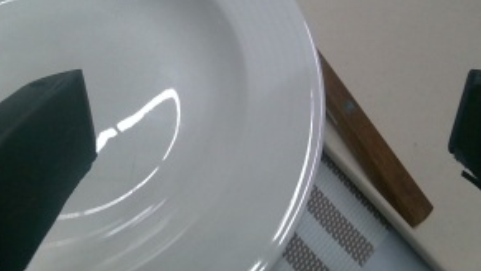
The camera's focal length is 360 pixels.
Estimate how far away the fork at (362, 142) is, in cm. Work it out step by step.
True size ≈ 1.6 cm
Edge pixels: (351, 151), (377, 132)
Apparent size = √((377 − 351)² + (151 − 132)²) = 32 px
Depth = focal length × true size / apparent size = 360 × 1.6 / 32 = 18.0 cm
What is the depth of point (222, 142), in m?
0.149
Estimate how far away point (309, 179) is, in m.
0.133
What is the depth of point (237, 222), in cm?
12.6
